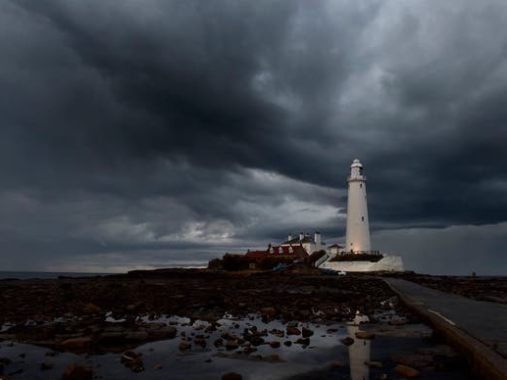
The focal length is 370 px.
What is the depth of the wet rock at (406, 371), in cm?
518.8
